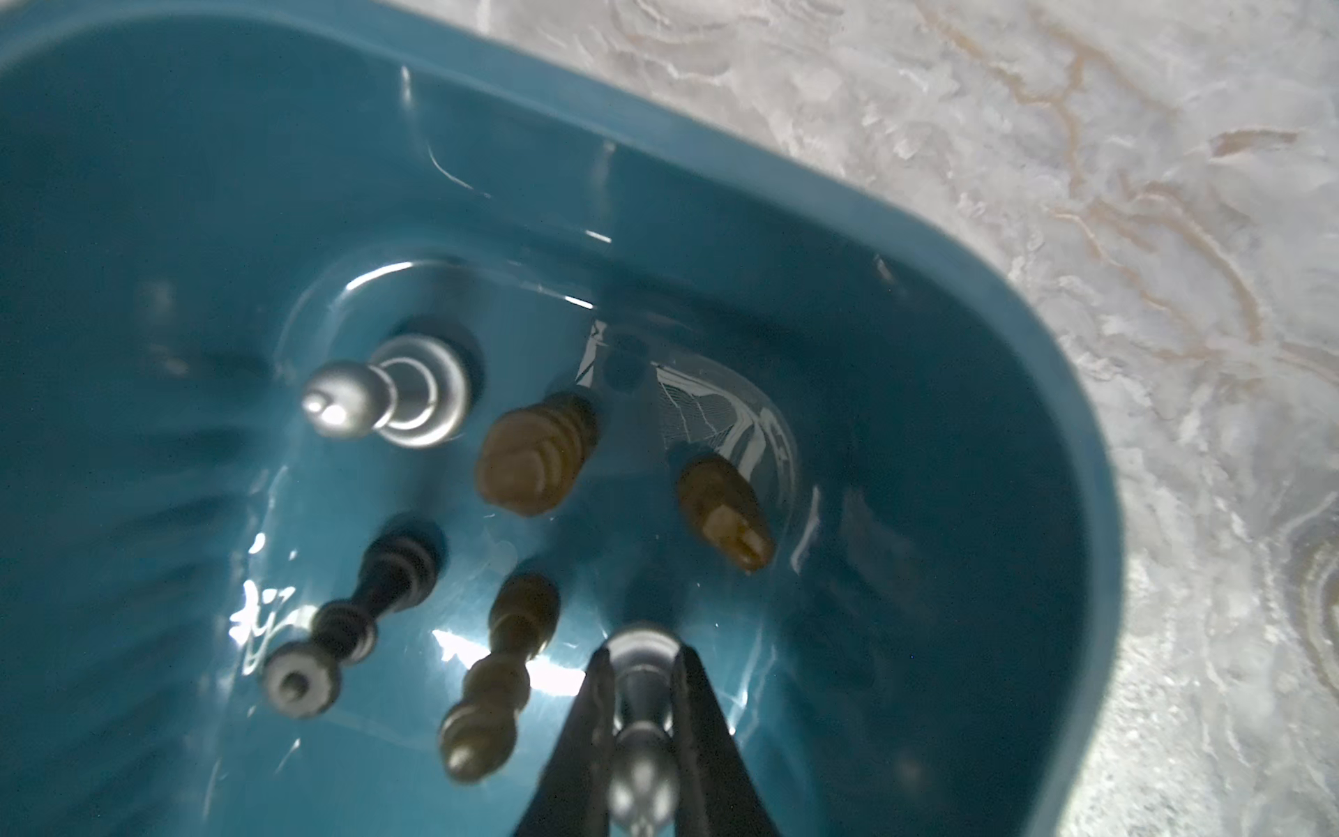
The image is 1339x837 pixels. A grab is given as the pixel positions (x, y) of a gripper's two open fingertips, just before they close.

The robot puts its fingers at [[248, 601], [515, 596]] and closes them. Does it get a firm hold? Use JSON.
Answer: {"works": false, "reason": "blocked"}

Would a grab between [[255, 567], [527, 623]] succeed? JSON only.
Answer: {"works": false, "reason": "blocked"}

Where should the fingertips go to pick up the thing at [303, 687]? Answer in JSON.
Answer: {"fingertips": [[304, 589], [461, 581]]}

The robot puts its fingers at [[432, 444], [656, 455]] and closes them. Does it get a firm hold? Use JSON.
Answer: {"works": true}

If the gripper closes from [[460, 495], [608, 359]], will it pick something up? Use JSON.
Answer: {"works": true}

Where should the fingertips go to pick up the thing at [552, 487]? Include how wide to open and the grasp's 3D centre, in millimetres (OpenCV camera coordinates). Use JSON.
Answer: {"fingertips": [[461, 443], [630, 439]], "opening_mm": 35, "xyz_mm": [-21, 6, 98]}

